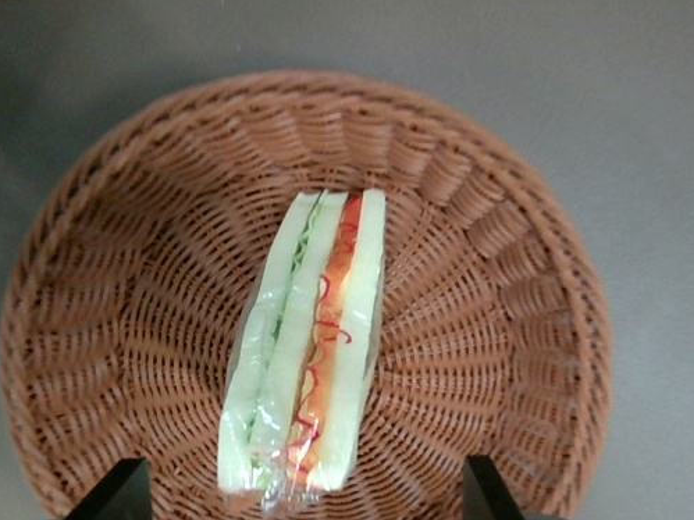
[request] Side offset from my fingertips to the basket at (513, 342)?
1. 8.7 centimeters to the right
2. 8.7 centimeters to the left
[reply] 1
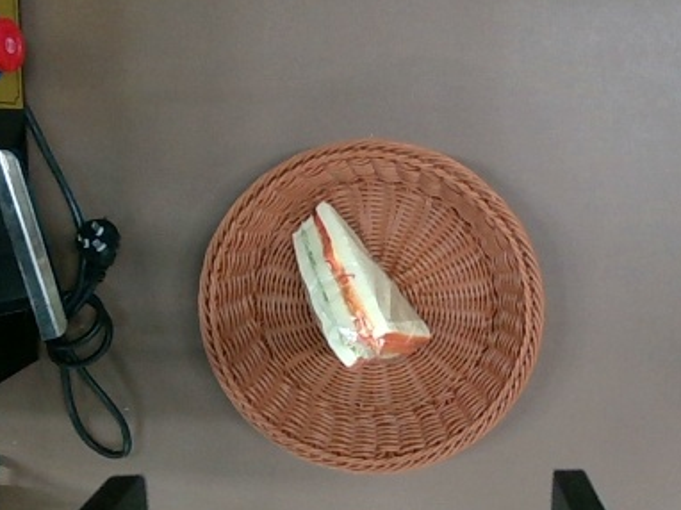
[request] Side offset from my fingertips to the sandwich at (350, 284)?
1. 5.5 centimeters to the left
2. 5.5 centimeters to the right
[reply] 1
